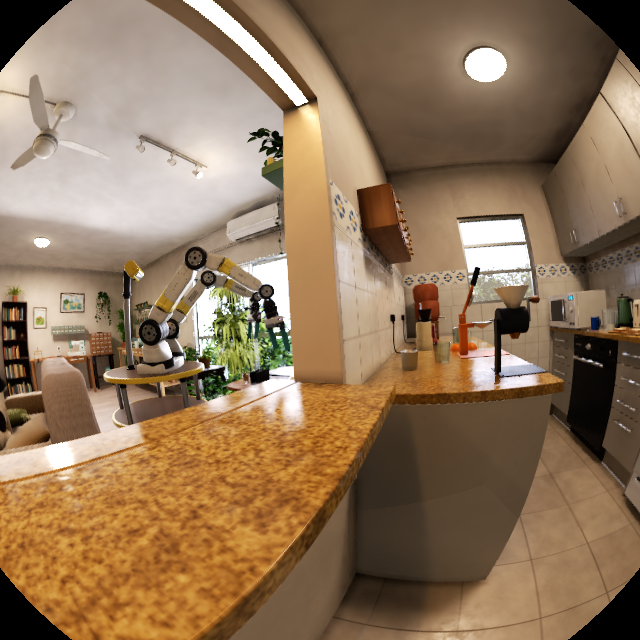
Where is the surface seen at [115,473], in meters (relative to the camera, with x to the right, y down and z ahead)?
(-0.219, 0.165, 0.158)

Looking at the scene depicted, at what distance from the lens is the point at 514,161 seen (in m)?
1.59

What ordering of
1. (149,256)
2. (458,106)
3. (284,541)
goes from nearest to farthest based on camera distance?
(284,541), (458,106), (149,256)

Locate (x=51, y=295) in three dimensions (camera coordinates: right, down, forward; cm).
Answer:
(-551.5, -50.3, 278.5)

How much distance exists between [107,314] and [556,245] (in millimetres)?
7652

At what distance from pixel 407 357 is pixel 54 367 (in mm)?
1902

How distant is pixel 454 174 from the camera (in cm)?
192.0

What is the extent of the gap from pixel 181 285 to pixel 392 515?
119.2 centimetres

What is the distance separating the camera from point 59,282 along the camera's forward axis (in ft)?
9.70

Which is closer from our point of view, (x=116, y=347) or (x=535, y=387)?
(x=535, y=387)

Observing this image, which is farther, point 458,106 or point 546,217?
point 546,217

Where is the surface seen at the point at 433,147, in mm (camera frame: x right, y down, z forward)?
(1049, -1595, 1690)

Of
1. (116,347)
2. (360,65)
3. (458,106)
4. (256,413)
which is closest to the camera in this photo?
(256,413)

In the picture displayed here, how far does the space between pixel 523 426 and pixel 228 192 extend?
301.5cm

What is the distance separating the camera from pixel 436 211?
6.685ft

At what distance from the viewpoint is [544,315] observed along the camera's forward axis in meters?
1.60

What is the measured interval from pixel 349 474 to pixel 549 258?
265.4cm

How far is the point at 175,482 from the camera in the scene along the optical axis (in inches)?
6.79

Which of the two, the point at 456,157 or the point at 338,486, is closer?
the point at 338,486

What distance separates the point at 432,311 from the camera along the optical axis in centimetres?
183.2

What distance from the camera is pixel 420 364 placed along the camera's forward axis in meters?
0.93

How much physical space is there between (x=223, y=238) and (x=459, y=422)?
354.3 cm

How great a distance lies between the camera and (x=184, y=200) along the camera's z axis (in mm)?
2315
